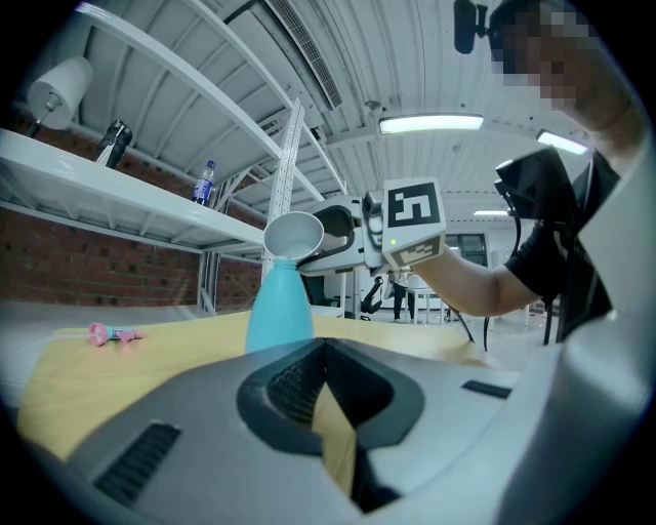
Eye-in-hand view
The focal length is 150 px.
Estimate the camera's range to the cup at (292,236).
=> 22.0 cm.
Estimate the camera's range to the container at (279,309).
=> 14.3 cm.
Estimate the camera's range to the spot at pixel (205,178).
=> 41.5 cm.
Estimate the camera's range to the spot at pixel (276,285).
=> 15.1 cm.
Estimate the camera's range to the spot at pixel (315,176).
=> 136.3 cm.
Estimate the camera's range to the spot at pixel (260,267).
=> 132.5 cm.
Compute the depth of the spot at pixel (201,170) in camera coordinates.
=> 66.6 cm.
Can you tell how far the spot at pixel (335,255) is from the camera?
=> 19.7 cm.
